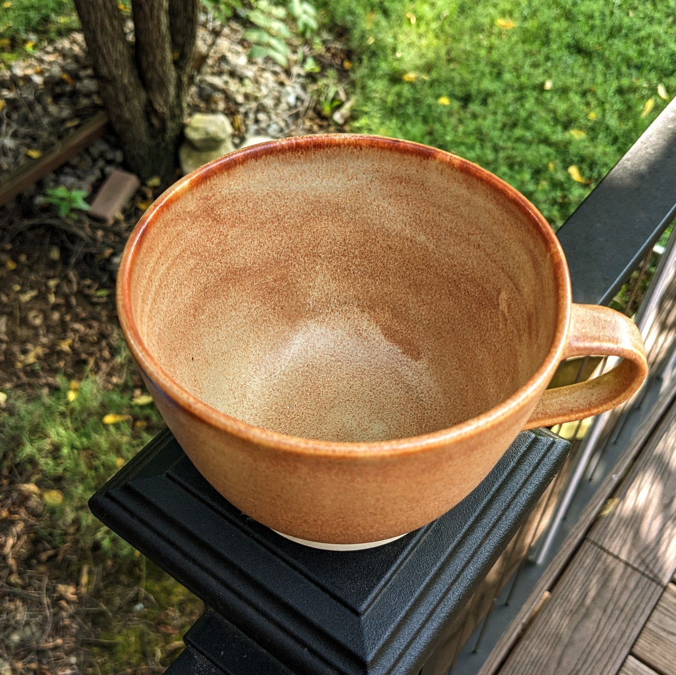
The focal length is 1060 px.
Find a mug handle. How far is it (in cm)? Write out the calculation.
Location: (605, 386)
Edge pixels: (552, 425), (625, 317)
Apparent size = √((625 - 552)² + (425 - 317)²) = 130 px
Actual size ≈ 3.6 cm
Distance = focal length × actual size / apparent size = 1060 × 3.6 / 130 = 29.4 cm
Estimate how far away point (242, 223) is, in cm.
33.2
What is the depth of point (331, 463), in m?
0.248
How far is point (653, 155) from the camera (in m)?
0.422
